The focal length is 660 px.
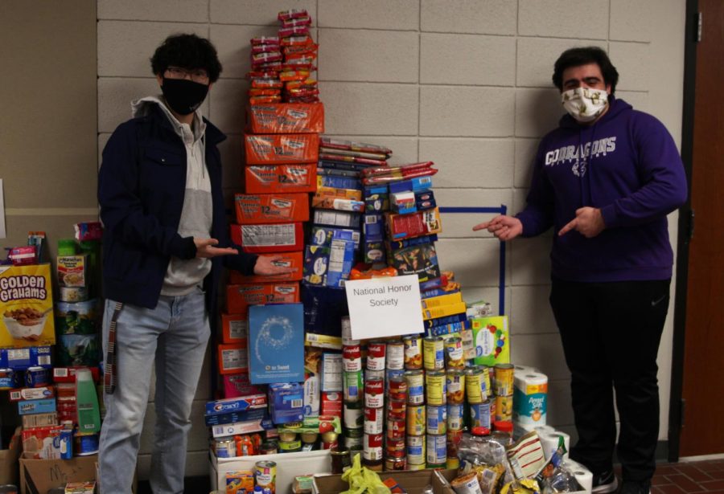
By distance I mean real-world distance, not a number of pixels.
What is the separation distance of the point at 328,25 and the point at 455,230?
109cm

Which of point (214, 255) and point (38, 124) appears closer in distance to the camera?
point (214, 255)

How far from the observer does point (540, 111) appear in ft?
10.2

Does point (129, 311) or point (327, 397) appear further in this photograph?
point (327, 397)

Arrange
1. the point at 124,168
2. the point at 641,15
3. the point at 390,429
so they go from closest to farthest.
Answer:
the point at 124,168
the point at 390,429
the point at 641,15

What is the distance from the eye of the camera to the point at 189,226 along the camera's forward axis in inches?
92.4

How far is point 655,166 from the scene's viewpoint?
2.58m

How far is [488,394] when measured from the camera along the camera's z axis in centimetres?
274

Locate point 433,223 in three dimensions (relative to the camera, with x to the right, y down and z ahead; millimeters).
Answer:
(297, -97, 2738)

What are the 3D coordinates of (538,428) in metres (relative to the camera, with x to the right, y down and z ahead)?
(0.77, 0.79, 2.84)

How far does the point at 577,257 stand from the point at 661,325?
44 centimetres

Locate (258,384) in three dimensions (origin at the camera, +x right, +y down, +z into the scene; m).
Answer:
(-0.43, 0.57, 2.72)

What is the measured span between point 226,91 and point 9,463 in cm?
175

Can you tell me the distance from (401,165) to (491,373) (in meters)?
1.00

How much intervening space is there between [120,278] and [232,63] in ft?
3.63

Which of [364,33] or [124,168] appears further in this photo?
[364,33]

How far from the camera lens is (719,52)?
317 cm

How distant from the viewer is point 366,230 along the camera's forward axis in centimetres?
276

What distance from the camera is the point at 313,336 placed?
108 inches

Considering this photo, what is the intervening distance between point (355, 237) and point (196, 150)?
2.45 feet

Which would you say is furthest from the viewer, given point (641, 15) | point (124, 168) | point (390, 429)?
point (641, 15)

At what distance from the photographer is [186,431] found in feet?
8.34

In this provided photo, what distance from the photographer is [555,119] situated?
311cm
